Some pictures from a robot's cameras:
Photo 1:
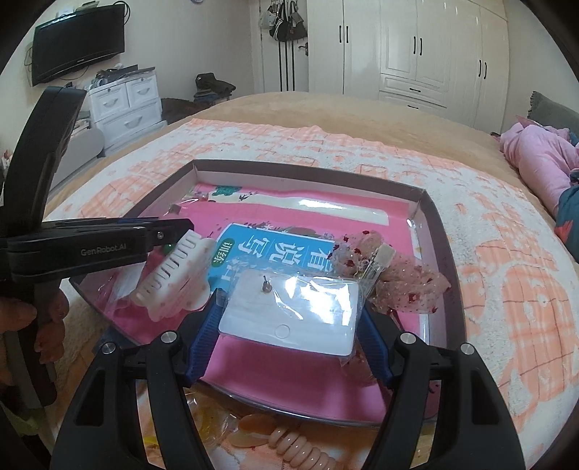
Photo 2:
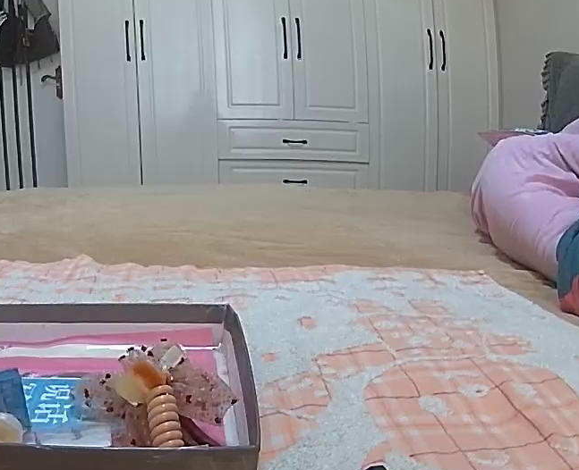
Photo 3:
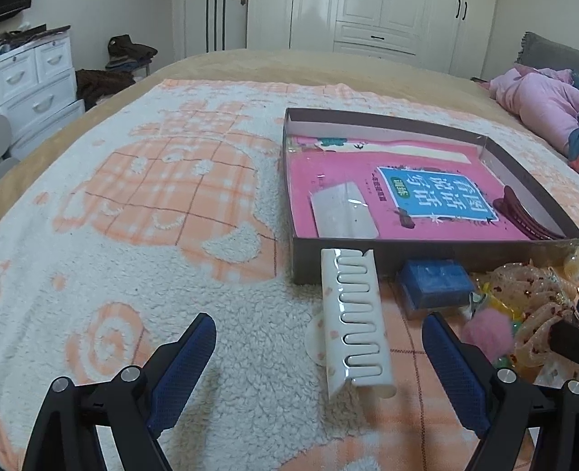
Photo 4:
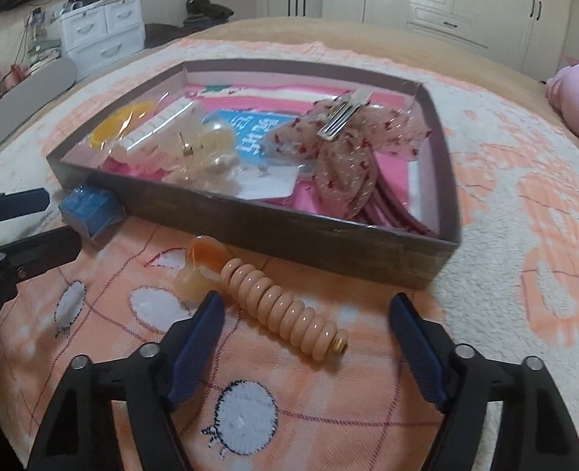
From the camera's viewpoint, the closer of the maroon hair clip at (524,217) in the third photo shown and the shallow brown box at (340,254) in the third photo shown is the shallow brown box.
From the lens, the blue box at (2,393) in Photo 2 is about 291 millimetres away.
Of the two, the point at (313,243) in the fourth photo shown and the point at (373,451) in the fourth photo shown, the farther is the point at (313,243) in the fourth photo shown.
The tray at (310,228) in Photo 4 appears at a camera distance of 110 millimetres.
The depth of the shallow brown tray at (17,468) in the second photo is 242 millimetres.
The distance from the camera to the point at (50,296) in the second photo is 583 millimetres.
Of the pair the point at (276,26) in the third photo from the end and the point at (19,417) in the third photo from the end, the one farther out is the point at (276,26) in the third photo from the end.
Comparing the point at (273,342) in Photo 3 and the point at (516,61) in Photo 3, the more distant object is the point at (516,61) in Photo 3.
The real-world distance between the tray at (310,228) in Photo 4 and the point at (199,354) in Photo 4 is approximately 66 millimetres.
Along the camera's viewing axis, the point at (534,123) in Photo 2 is 2650 millimetres out.
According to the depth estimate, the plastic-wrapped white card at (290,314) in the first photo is 98 millimetres from the camera.
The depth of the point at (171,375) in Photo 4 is 66 millimetres.
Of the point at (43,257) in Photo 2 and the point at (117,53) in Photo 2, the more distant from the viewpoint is the point at (117,53) in Photo 2.
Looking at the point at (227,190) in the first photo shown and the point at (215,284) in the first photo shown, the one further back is the point at (227,190) in the first photo shown.
